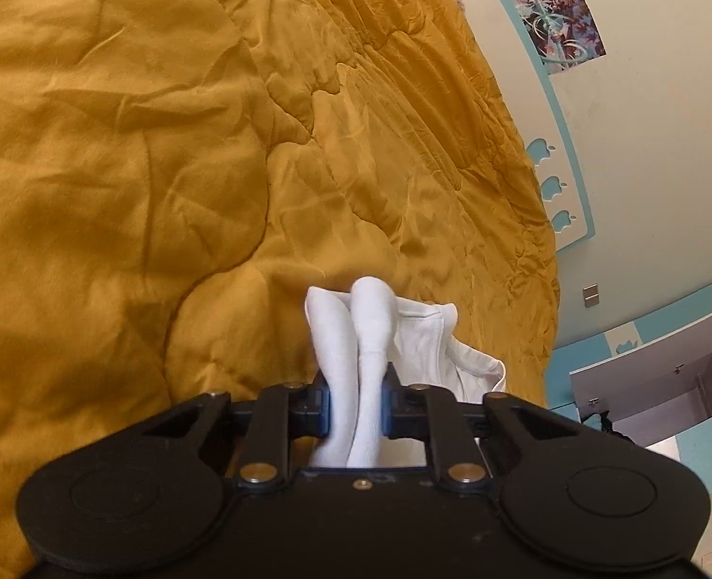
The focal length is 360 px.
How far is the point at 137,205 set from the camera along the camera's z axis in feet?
0.305

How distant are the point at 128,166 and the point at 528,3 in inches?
49.72

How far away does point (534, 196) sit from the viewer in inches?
36.44

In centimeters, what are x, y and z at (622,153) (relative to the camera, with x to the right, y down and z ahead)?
(105.7, -53.6, 104.6)

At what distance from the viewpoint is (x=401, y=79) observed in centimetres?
56.2

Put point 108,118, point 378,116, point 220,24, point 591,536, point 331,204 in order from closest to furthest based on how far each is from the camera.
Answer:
point 591,536 → point 108,118 → point 220,24 → point 331,204 → point 378,116

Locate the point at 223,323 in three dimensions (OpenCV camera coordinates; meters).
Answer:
(-0.046, 0.012, 0.118)

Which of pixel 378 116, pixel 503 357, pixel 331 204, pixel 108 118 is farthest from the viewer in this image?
pixel 503 357

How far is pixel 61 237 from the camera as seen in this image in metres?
0.067

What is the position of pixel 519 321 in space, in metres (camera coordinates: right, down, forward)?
(0.433, 0.086, 0.876)

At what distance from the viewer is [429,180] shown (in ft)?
1.576

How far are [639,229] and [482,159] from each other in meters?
1.116

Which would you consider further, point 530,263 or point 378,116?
point 530,263

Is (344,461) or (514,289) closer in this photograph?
(344,461)

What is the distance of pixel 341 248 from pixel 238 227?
0.268 feet

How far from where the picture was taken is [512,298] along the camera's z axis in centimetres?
89.1

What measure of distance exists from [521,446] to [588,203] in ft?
4.939

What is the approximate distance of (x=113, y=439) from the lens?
0.204ft

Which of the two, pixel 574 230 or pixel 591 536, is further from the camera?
pixel 574 230

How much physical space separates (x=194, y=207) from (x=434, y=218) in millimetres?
353

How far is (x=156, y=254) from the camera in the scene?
0.098 metres

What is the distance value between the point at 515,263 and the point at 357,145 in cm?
76.6

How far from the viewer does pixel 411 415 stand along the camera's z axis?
10.0cm
